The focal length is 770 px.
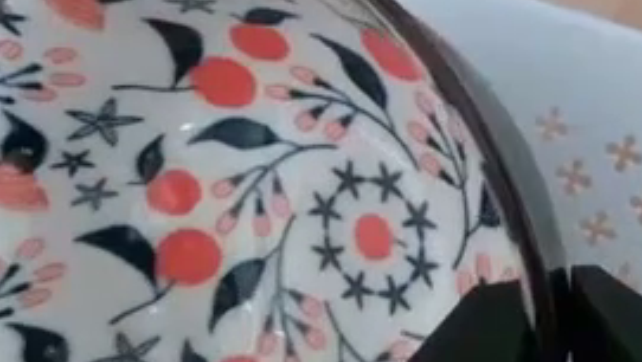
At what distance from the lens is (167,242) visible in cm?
17.0

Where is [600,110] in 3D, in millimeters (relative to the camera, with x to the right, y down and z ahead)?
(53, -14, 140)

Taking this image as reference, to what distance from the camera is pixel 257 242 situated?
0.543ft

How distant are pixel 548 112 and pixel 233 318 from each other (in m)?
0.078

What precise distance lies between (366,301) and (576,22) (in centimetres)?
6.9

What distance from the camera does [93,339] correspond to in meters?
0.167

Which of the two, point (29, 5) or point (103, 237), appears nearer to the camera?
point (29, 5)

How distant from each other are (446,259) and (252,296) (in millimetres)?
46

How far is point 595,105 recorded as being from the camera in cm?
14.0

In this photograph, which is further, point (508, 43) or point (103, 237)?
point (103, 237)

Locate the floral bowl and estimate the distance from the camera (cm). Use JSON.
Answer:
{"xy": [235, 209], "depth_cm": 16.6}

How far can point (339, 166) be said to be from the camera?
0.507 ft

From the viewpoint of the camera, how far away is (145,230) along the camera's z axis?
0.558 ft

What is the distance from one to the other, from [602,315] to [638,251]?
0.061m

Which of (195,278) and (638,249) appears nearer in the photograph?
(638,249)

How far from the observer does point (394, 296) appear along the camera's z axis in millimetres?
149

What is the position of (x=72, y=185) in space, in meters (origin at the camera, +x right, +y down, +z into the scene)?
(-0.049, 0.001, 0.167)

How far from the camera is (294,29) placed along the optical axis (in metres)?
0.144
